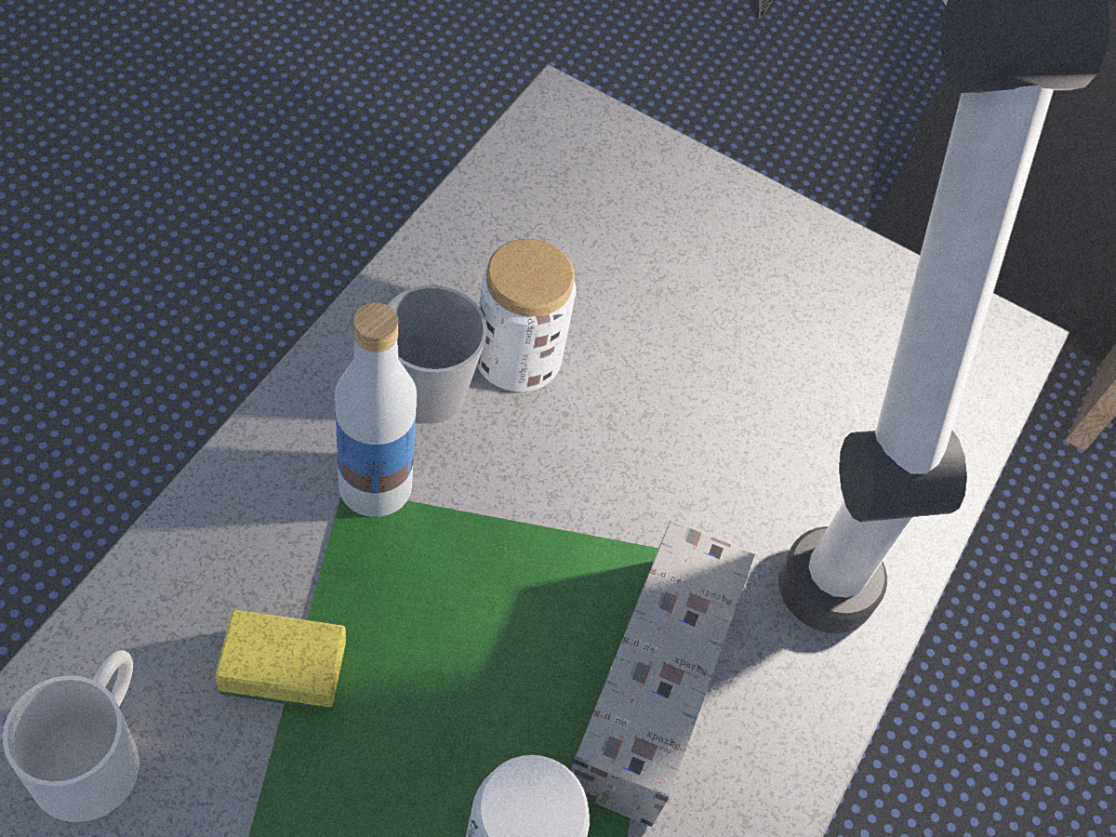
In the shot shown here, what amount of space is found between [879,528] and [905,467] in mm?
72

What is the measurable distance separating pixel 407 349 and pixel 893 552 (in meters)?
0.45

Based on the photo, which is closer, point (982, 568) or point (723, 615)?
point (723, 615)

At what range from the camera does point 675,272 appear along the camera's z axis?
4.278 feet

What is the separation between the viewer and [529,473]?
1.17m

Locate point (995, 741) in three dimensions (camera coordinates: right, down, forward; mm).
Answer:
(593, 438, 1887)

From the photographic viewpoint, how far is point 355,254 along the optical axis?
2.20 meters

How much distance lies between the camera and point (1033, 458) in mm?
2141

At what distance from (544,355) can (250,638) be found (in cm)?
33.5

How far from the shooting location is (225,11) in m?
2.45

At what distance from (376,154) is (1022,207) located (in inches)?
40.72

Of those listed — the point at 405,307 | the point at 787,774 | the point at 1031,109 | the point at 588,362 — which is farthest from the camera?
the point at 588,362

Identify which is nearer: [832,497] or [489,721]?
[489,721]

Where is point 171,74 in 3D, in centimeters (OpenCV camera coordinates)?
(-65.4, -58.2, 235.7)

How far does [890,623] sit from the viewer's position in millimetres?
1136

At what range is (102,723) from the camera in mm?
1016

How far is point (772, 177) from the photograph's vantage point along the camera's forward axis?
7.839 ft
